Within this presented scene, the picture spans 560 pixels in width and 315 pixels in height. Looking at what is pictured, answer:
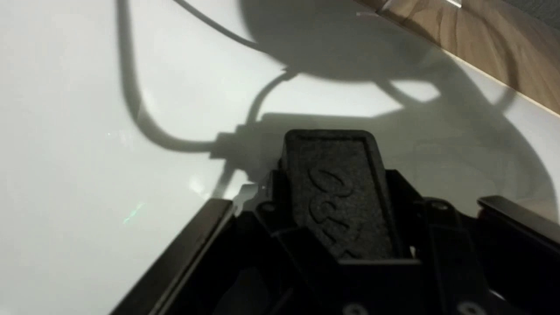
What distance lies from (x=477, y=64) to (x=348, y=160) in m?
0.47

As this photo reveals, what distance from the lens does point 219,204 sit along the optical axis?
0.12m

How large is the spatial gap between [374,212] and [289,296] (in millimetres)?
70

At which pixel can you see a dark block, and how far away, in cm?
[339, 215], 13.7 cm

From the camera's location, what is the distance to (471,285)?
0.250 feet

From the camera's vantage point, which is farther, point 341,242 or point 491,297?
point 341,242

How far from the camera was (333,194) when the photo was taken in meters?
0.14

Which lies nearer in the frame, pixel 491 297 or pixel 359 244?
pixel 491 297

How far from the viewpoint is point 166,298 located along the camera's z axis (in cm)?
7.8

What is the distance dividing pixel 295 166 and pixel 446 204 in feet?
0.21

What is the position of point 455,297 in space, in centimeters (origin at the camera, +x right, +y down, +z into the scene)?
(4.0, 3.2, 7.3)

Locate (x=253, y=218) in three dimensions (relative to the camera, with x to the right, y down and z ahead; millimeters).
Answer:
(-10, 23, 123)

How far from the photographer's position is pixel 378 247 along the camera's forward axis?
12.9 centimetres

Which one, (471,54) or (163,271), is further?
(471,54)

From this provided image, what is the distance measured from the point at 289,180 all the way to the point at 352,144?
4.1 centimetres

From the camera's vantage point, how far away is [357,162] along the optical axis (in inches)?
6.22

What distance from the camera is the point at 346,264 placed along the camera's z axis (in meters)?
0.09

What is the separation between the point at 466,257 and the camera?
0.09 metres
